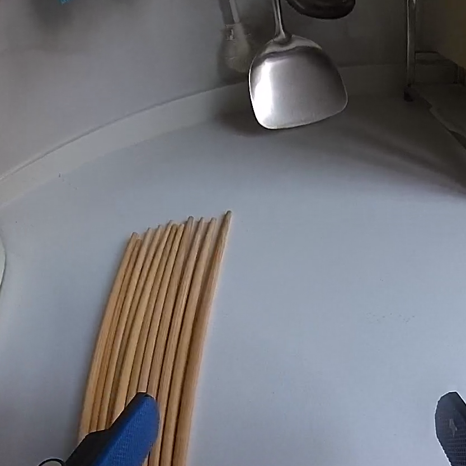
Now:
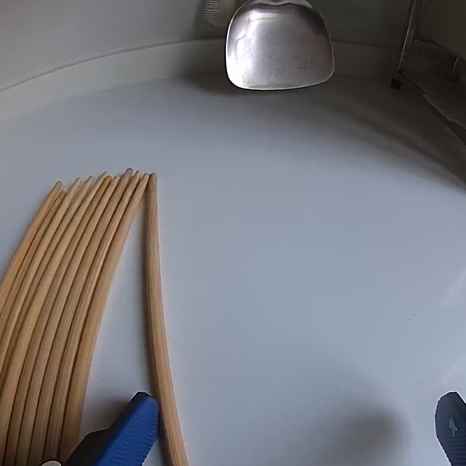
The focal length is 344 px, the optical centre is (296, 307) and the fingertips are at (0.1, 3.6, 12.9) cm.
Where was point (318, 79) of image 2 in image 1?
[334, 110]
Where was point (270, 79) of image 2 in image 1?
[292, 116]
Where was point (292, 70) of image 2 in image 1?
[310, 105]
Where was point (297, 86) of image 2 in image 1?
[317, 119]
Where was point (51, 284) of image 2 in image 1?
[145, 318]
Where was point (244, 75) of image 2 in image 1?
[269, 116]
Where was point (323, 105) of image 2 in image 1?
[342, 133]
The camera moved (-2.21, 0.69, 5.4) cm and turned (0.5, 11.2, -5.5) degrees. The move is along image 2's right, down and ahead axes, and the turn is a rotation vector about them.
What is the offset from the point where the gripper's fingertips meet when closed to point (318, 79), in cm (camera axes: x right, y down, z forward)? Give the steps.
In image 1: (334, 110)
Lens distortion: too large to triangulate
Depth by eye ≈ 25.5 cm
Right of the camera ≈ 1.9 cm
Down from the camera ≈ -20.2 cm
Offset = (right, down, depth) − fingertips = (1.9, -20.2, 25.5) − (0.1, 3.6, 12.9) = (1.8, -23.8, 12.6) cm
Would closing now pinch that exact spot? no
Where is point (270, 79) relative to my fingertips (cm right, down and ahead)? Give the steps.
In image 1: (292, 116)
Lens distortion: too large to triangulate
Depth by eye ≈ 24.6 cm
Right of the camera ≈ -2.2 cm
Down from the camera ≈ -19.5 cm
Offset = (right, down, depth) − fingertips = (-2.2, -19.5, 24.6) − (0.1, 3.6, 12.9) = (-2.3, -23.1, 11.7) cm
Would closing now pinch that exact spot? no
